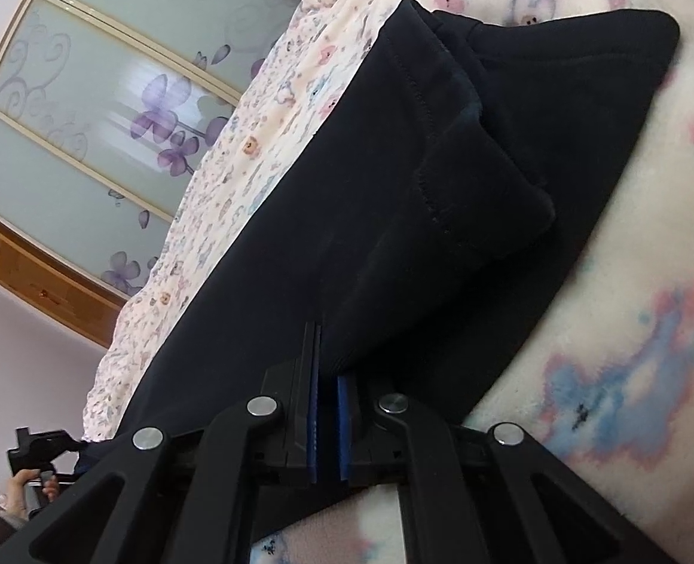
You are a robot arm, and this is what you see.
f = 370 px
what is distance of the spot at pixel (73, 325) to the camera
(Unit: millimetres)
Looks like 2778 millimetres.

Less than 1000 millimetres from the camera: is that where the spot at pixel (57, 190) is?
no

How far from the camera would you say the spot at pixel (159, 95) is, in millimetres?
It's 1742 millimetres away.

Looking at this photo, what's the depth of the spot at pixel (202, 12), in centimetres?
The depth is 156.2 centimetres.

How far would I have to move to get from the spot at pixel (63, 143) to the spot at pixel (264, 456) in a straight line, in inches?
Approximately 99.3 inches.

